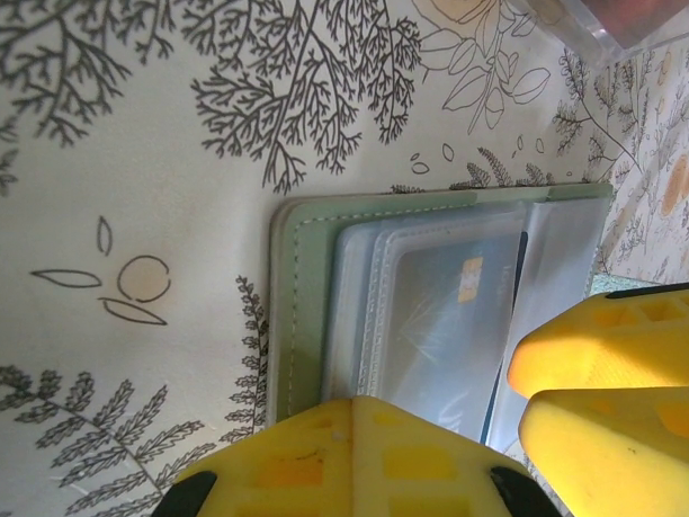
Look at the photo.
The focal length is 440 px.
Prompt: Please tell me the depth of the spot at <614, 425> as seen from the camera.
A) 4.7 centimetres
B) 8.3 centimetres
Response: B)

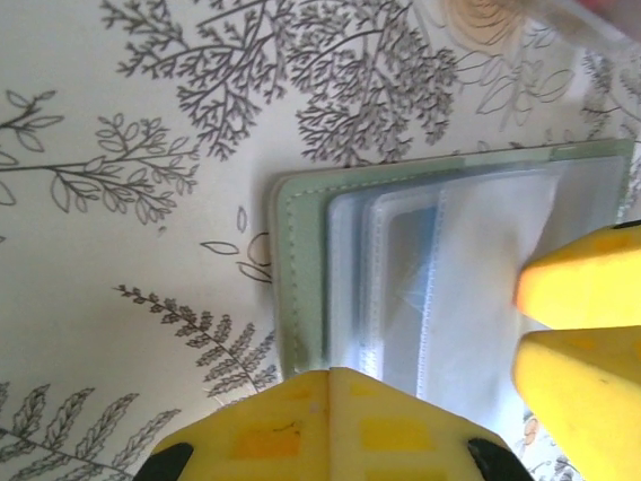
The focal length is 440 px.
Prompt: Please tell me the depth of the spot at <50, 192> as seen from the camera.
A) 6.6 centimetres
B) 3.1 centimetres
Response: A)

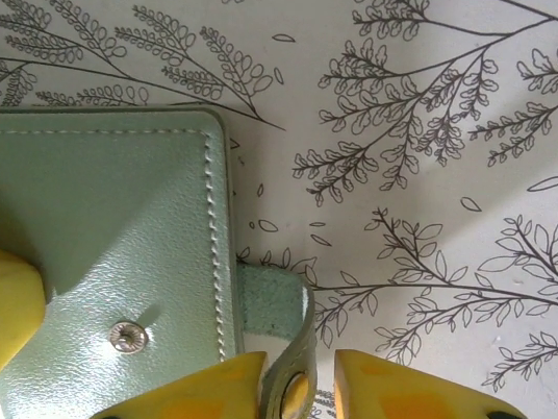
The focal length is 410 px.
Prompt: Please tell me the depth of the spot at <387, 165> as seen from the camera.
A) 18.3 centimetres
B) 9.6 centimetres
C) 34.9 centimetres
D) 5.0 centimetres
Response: B)

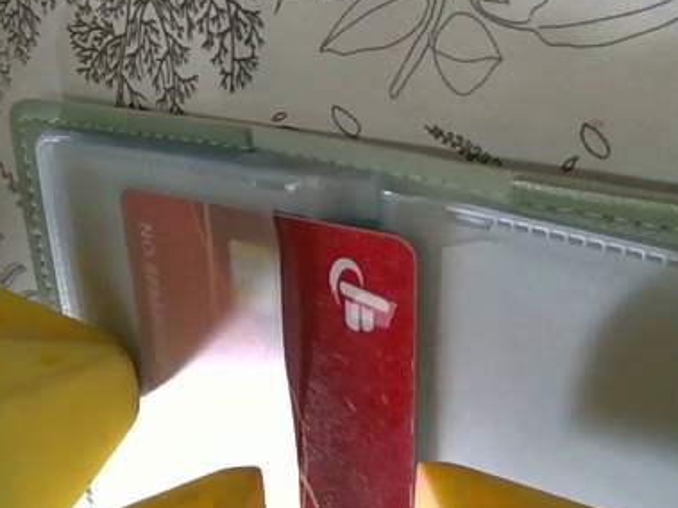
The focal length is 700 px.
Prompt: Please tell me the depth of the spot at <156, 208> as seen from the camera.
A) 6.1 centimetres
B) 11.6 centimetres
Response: B)

